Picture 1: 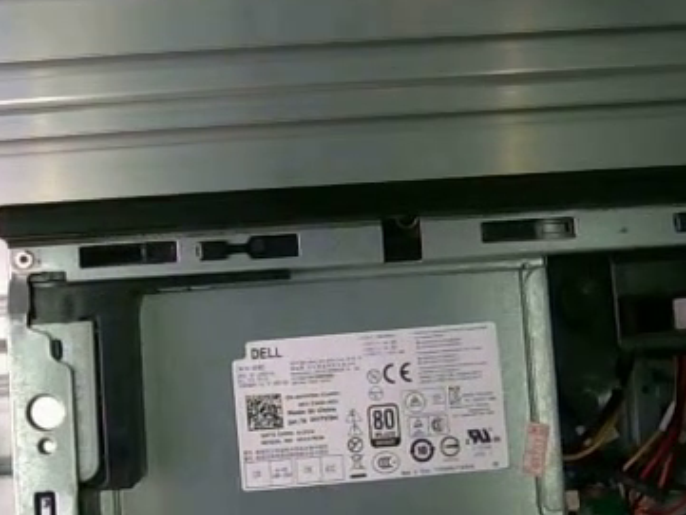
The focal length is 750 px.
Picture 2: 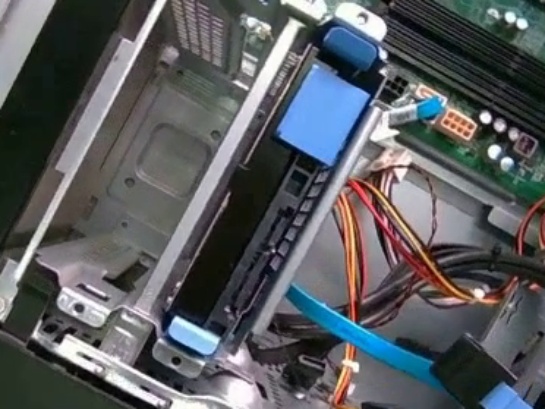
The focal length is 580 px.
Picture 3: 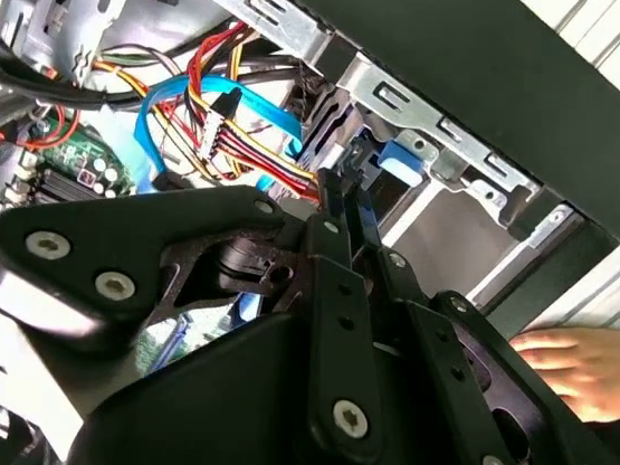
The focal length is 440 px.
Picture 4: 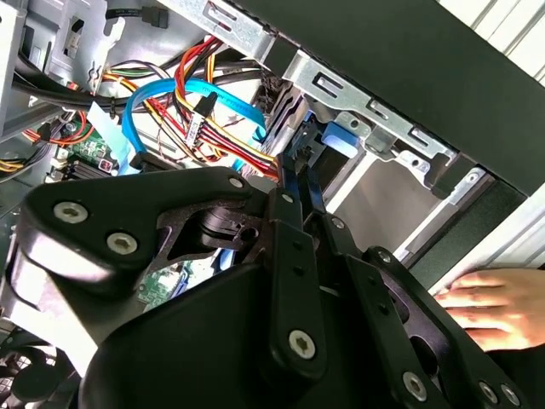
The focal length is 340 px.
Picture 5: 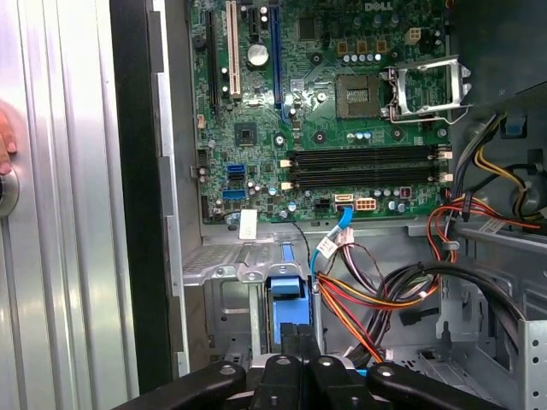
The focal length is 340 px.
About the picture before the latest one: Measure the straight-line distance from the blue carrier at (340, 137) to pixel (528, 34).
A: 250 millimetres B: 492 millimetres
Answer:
A
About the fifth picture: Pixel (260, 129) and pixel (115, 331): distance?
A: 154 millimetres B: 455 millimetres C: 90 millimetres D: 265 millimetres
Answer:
D
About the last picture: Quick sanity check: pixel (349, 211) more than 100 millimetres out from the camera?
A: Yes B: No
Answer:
A
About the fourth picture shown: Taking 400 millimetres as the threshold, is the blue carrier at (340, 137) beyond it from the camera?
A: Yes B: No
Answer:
B
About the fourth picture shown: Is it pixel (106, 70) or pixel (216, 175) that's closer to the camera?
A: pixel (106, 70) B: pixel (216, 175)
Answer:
B
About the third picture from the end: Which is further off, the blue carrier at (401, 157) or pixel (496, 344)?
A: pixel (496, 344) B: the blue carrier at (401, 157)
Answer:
B
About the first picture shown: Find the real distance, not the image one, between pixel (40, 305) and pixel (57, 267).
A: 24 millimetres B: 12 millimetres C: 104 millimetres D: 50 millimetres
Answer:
B
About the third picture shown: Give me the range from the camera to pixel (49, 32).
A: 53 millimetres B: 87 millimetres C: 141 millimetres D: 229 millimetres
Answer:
D
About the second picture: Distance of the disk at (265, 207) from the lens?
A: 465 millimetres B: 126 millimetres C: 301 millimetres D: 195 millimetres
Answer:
D
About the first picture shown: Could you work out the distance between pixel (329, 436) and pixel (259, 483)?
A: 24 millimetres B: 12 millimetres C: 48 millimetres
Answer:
A
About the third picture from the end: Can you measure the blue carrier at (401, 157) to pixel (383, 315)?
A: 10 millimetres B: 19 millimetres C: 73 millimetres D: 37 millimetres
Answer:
C
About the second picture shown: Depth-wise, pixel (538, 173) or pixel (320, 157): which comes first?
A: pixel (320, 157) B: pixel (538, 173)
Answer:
A
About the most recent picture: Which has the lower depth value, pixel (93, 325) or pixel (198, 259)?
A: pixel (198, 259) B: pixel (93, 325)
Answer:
A
